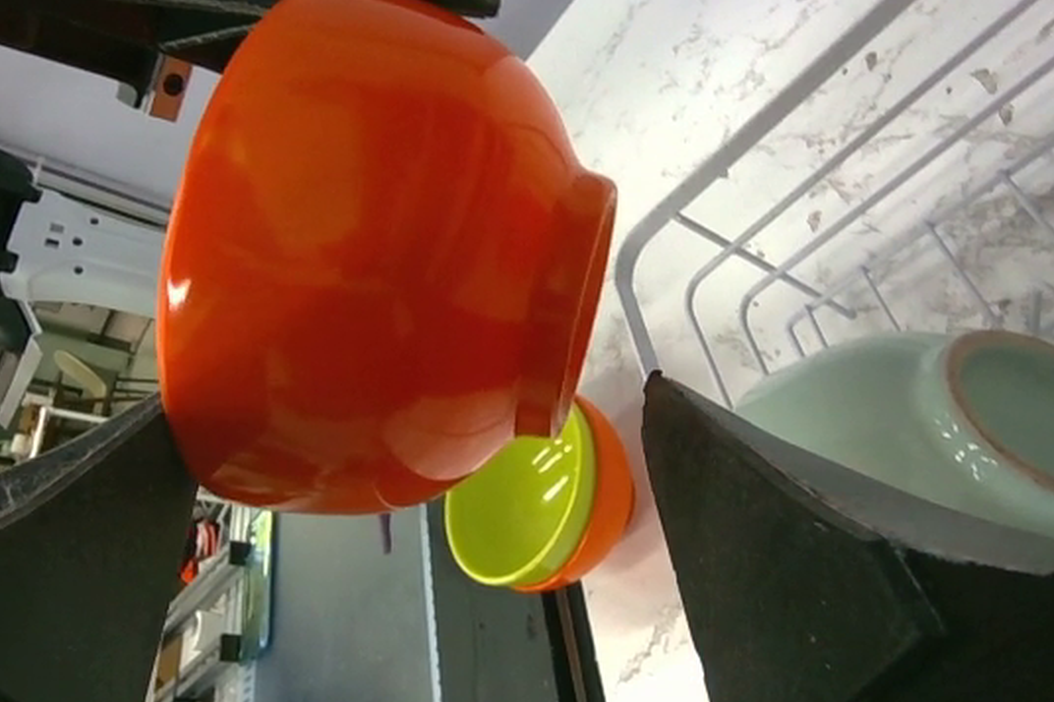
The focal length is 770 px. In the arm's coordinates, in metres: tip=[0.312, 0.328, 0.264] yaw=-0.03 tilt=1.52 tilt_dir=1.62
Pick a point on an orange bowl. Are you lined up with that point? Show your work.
Orange bowl: at (390, 229)
Where the gripper would land, going straight down: (1019, 580)
Offset right in the picture ≈ 0.036 m (measured parallel to the ground, though from here the point appears left of the landing spot)
Offset up in the picture ≈ 0.003 m
Picture right, in the arm's axes = (cos(yaw), sin(yaw)) = (cos(-0.03), sin(-0.03)) = (1.000, -0.030)
Picture up, in the arm's axes = (-sin(yaw), cos(yaw)) = (0.030, 1.000)
Move = offset right × picture right + offset up × picture up = 0.036 × (1.000, -0.030) + 0.003 × (0.030, 1.000) = (0.036, 0.002) m
Goal = tip + move = (0.312, 0.328) + (0.036, 0.002) = (0.348, 0.330) m
Distance to move = √(0.036² + 0.002²) = 0.036 m
Lined up (within 0.02 m)? 0.036 ≥ 0.02, so no
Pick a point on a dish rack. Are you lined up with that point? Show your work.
Dish rack: at (936, 233)
Where the gripper would land, going straight down: (1019, 580)
Offset right in the picture ≈ 0.024 m (measured parallel to the ground, though from here the point appears left of the landing spot)
Offset up in the picture ≈ 0.140 m
Picture right, in the arm's axes = (cos(yaw), sin(yaw)) = (cos(-0.03), sin(-0.03)) = (1.000, -0.030)
Picture up, in the arm's axes = (-sin(yaw), cos(yaw)) = (0.030, 1.000)
Move = offset right × picture right + offset up × picture up = 0.024 × (1.000, -0.030) + 0.140 × (0.030, 1.000) = (0.028, 0.139) m
Goal = tip + move = (0.312, 0.328) + (0.028, 0.139) = (0.340, 0.467) m
Distance to move = √(0.028² + 0.139²) = 0.142 m
Lined up (within 0.02 m)? 0.142 ≥ 0.02, so no
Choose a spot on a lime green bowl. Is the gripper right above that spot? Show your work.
Lime green bowl: at (518, 518)
Where the gripper would land, going straight down: (1019, 580)
Offset right in the picture ≈ -0.215 m
Offset up in the picture ≈ 0.076 m
Picture right, in the arm's axes = (cos(yaw), sin(yaw)) = (cos(-0.03), sin(-0.03)) = (1.000, -0.030)
Picture up, in the arm's axes = (-sin(yaw), cos(yaw)) = (0.030, 1.000)
Move = offset right × picture right + offset up × picture up = -0.215 × (1.000, -0.030) + 0.076 × (0.030, 1.000) = (-0.213, 0.082) m
Goal = tip + move = (0.312, 0.328) + (-0.213, 0.082) = (0.099, 0.410) m
Distance to move = √((-0.213)² + 0.082²) = 0.228 m
Lined up (within 0.02 m)? 0.228 ≥ 0.02, so no
